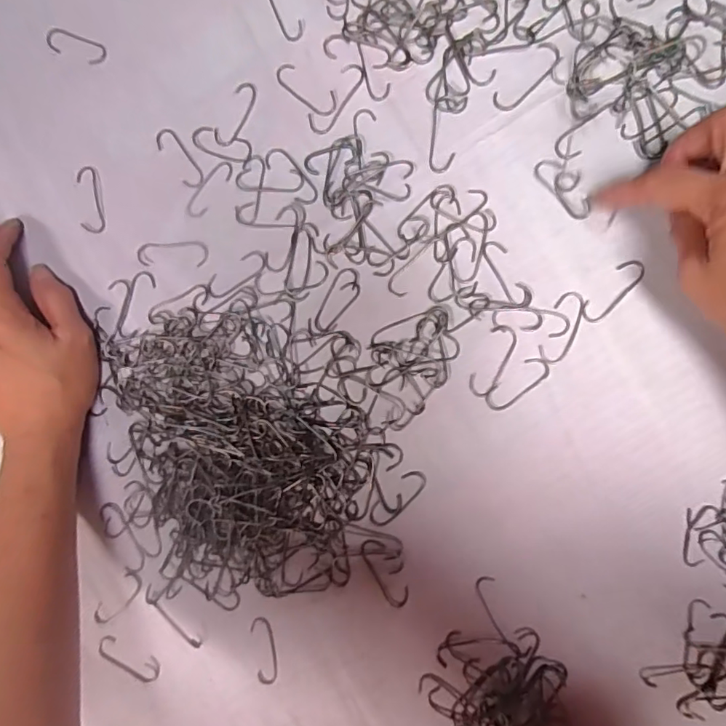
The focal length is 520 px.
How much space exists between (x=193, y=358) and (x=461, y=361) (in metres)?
0.165

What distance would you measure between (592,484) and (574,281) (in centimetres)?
11.7

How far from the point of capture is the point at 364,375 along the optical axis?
31.4 centimetres

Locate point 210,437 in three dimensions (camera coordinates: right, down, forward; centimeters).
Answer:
(-9.3, 4.6, 31.6)

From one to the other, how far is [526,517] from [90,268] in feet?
1.027

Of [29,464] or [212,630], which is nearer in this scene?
[29,464]

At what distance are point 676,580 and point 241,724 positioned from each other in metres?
0.277

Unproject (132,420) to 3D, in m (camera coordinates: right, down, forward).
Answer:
(-0.147, 0.037, 0.330)

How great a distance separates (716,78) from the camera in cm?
29.0

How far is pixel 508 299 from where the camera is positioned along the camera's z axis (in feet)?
1.000

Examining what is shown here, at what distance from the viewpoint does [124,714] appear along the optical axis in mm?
329

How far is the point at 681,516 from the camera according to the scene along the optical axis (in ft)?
0.959

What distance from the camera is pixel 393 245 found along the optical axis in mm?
312

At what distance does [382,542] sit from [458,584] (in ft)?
0.168

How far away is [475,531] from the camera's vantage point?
1.006 feet

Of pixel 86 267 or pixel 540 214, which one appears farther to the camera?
pixel 86 267

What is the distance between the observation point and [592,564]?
0.973 feet

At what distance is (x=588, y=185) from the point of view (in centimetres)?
29.7

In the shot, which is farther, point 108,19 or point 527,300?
point 108,19

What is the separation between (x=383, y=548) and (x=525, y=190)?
0.753ft

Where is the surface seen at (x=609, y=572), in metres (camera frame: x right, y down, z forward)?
(0.141, 0.120, 0.296)
